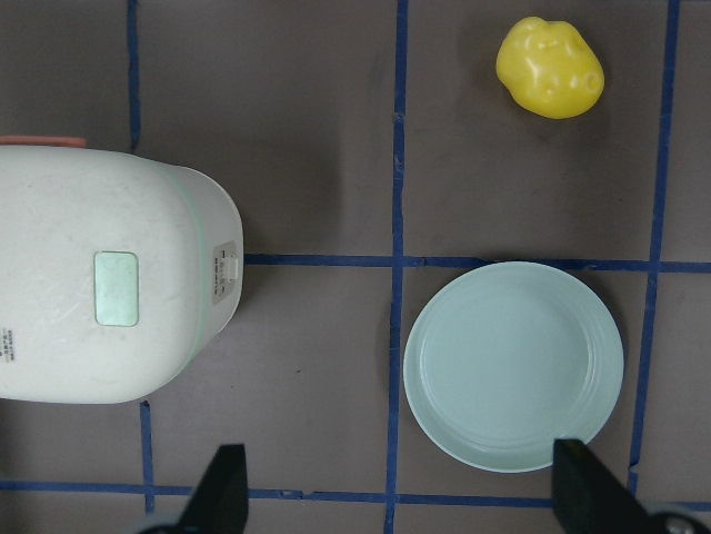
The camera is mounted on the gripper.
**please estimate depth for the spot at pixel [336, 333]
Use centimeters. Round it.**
49 cm

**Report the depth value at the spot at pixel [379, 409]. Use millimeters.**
498 mm

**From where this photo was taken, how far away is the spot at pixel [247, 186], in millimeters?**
474 mm

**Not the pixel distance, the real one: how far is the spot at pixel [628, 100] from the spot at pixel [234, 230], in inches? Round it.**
14 in

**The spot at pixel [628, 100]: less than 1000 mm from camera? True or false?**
true

